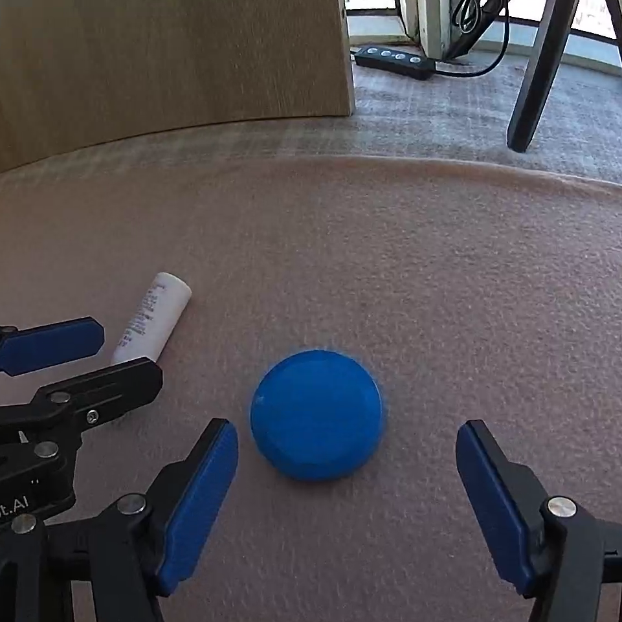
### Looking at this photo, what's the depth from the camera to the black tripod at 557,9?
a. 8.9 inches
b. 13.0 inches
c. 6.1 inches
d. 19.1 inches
c.

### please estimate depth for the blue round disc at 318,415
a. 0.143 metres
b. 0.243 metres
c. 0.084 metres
a.

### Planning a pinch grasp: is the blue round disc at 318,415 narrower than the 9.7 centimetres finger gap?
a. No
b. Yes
b.

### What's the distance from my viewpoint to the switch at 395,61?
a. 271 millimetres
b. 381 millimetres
a.

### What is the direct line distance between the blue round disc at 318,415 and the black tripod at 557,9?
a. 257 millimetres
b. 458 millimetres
a.

